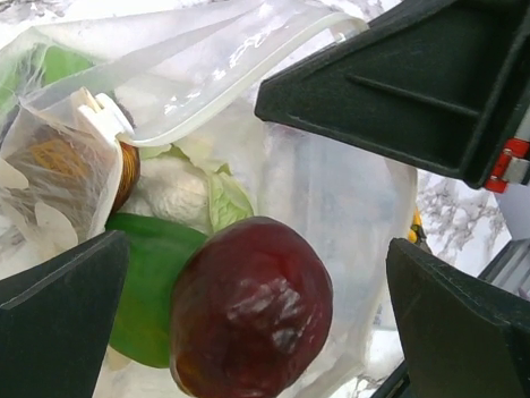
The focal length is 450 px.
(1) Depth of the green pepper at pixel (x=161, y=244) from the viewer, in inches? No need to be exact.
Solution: 10 in
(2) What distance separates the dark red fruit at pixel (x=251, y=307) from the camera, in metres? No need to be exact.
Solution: 0.17 m
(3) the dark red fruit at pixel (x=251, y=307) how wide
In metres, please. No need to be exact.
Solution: 0.08 m
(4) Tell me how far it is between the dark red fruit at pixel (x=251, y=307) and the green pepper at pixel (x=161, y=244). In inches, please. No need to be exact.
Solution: 4 in
